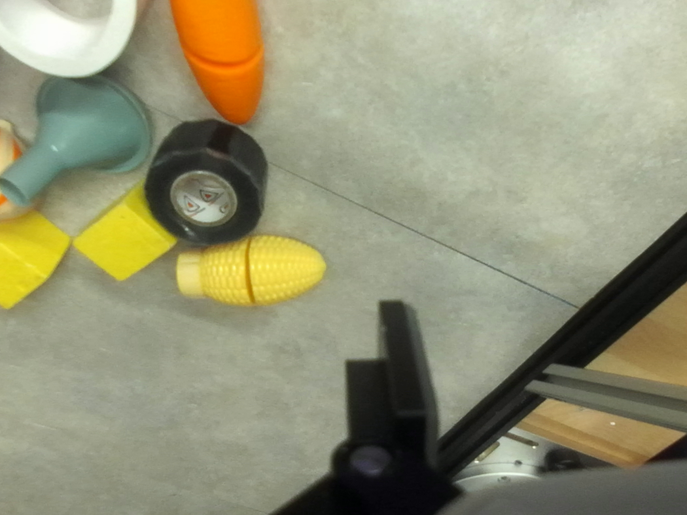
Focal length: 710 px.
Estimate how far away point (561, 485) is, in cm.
8.0
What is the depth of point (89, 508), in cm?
60.5
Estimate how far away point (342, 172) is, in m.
0.362
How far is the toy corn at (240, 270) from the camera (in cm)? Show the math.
Real span ≈ 7.9 cm
Edge pixels: (176, 270), (325, 270)
Apparent span = 325 − 176 = 149 px
Distance = focal length × real span / apparent span = 710 × 7.9 / 149 = 37.6 cm
